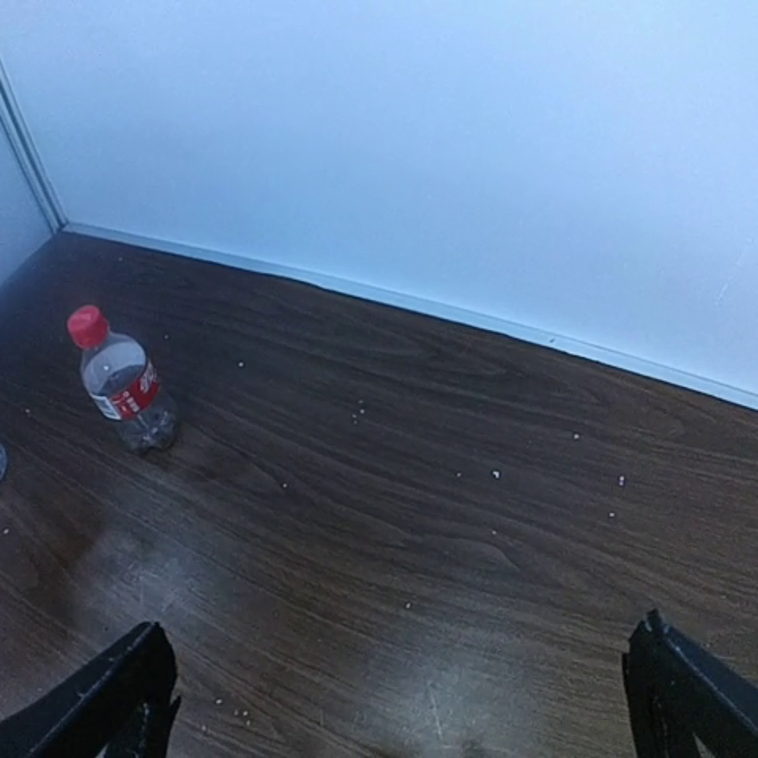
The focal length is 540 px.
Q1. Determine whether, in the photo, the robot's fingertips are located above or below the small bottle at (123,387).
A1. Below

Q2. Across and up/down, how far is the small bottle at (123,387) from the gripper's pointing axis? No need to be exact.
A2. 9 inches to the left; 3 inches down

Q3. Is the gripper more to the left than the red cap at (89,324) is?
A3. No

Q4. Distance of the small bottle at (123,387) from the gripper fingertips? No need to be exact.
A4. 15 inches

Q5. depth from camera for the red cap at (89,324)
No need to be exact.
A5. 14 inches

